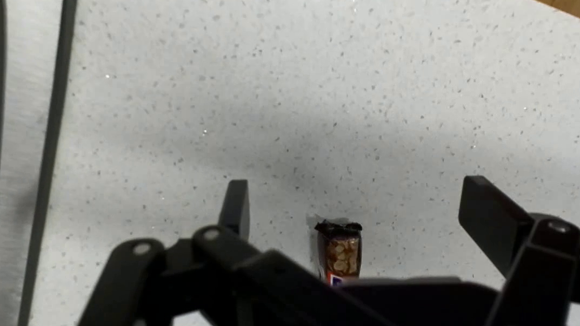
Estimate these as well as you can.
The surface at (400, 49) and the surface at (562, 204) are 19.6 centimetres apart.
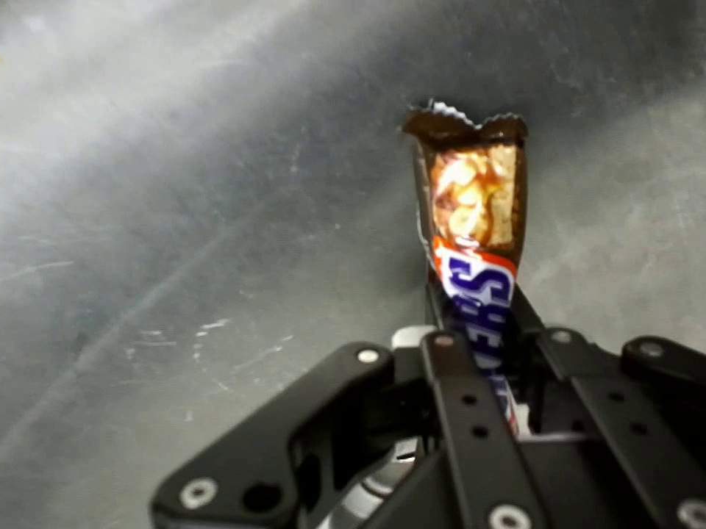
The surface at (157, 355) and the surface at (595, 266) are 15.2 centimetres apart.
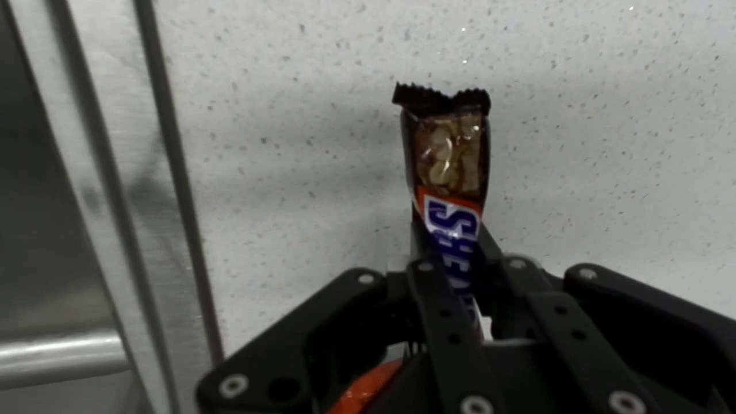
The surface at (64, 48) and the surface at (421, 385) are 18.4 centimetres apart.
